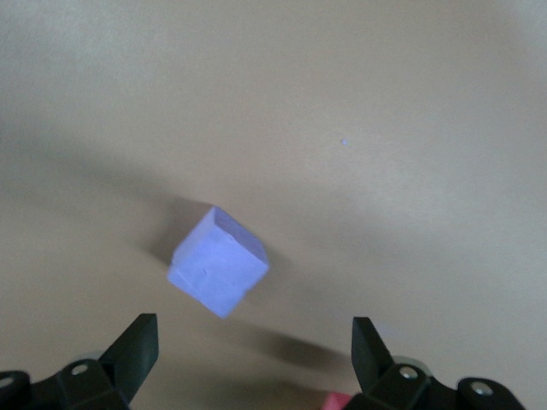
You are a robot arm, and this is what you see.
Determine whether the pink block at column 335, row 397 is within 67 cm of the end-effector fingertips.
Answer:
Yes.
distance left right from fingers to the purple block at column 219, row 262? Give it in cm.
Answer:
3.5 cm left, roughly.
Depth estimate for the purple block at column 219, row 262, please. Give it in cm.
Answer:
26.2 cm.
